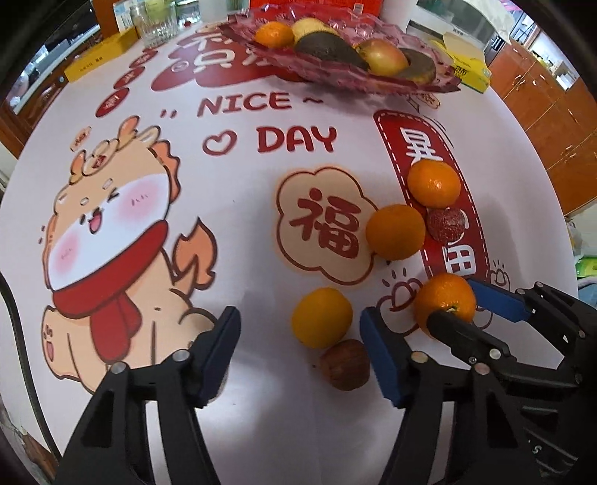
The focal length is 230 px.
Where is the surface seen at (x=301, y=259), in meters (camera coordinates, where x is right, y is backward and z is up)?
(0.003, -0.149, -0.004)

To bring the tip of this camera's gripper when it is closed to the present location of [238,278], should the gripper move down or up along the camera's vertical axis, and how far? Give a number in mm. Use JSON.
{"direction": "up", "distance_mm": 18}

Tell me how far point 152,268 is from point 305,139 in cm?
15.7

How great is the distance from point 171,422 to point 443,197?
196 mm

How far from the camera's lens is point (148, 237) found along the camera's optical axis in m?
0.141

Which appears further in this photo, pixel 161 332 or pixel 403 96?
pixel 403 96

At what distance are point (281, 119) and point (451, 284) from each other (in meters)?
0.190

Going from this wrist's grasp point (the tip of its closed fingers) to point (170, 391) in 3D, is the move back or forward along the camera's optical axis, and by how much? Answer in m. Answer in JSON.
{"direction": "back", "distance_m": 0.077}

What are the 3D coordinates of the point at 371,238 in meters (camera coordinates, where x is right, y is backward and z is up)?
(0.047, -0.139, 0.009)

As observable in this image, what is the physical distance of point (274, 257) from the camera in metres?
0.147

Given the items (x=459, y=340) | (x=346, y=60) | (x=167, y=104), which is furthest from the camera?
(x=167, y=104)

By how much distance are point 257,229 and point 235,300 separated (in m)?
0.049

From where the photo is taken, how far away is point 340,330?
115 mm

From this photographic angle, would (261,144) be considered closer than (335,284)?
No

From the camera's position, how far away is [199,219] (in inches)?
5.85

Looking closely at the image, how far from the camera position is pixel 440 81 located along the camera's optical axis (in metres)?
0.152

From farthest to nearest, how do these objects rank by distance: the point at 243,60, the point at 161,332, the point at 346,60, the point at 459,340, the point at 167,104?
the point at 243,60, the point at 167,104, the point at 346,60, the point at 161,332, the point at 459,340

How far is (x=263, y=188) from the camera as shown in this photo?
160mm

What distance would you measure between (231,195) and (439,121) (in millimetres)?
269

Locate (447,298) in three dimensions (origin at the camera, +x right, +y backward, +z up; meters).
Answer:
(0.090, -0.115, -0.027)

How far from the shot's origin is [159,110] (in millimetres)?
176

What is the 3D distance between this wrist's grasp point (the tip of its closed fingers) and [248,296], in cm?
3.2

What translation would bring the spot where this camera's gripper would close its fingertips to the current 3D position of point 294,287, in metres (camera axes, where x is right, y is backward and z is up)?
(-0.001, -0.013, 0.013)

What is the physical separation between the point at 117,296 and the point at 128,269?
0.073 ft

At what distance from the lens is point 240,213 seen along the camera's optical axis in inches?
6.03

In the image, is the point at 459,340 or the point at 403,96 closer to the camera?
the point at 459,340

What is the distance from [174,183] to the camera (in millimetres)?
155
